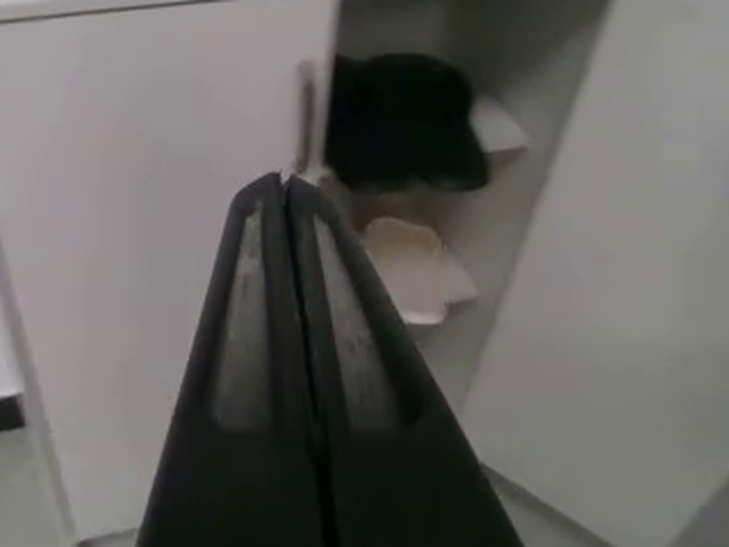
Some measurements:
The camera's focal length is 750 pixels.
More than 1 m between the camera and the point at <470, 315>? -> no
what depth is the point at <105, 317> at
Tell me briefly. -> Around 0.543 m.
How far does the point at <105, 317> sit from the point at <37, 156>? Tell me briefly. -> Straight line: 0.160 m.
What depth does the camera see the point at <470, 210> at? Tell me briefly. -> That's 0.821 m.
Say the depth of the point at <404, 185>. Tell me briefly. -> 0.619 m or so.
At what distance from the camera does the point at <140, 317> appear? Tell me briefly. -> It's about 0.559 m away.
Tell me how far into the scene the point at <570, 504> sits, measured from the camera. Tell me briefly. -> Depth: 0.878 m.
